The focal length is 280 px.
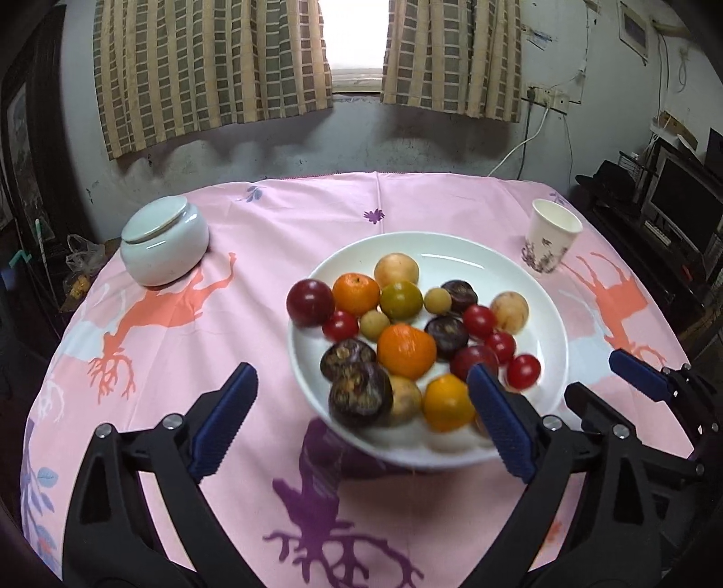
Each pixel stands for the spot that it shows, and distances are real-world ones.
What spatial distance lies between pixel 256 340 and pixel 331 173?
83.7 cm

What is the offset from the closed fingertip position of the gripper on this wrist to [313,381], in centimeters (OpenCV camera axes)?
(-3.5, 3.5, 6.3)

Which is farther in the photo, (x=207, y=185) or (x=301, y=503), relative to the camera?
(x=207, y=185)

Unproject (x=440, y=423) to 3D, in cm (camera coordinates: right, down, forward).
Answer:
(5.3, 9.2, 16.6)

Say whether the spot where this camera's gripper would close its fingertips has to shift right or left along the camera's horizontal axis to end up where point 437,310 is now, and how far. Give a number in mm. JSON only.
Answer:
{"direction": "right", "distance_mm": 67}

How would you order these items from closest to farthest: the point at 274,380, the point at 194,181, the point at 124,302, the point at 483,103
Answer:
1. the point at 274,380
2. the point at 124,302
3. the point at 483,103
4. the point at 194,181

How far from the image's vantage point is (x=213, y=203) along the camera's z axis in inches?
16.66

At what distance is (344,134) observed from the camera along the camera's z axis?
33.29 inches

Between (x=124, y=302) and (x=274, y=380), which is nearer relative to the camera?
(x=274, y=380)

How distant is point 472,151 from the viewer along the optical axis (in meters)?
0.888

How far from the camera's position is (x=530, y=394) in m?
0.190

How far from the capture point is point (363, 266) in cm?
29.7

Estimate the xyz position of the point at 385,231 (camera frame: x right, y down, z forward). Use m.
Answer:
(0.032, -0.074, 0.362)

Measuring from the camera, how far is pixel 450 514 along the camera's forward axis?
0.138 meters

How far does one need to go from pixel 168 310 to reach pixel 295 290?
0.620 ft

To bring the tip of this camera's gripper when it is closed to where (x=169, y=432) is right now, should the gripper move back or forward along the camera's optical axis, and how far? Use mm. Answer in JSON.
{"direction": "back", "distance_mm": 70}

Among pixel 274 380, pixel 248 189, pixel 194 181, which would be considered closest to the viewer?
pixel 274 380

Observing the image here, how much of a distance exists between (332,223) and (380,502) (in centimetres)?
33.2

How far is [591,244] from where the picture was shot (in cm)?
33.8

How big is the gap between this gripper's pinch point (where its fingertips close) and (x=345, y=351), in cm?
8.1

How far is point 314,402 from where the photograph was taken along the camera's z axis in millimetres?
174

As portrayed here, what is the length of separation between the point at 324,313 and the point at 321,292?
17 millimetres

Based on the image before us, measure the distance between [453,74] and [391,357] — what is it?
2.575 feet

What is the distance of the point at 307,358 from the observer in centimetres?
21.0

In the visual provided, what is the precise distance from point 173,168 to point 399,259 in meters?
1.048

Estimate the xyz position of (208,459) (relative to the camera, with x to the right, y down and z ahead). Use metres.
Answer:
(-0.046, 0.053, 0.063)

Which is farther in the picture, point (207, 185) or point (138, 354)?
point (207, 185)
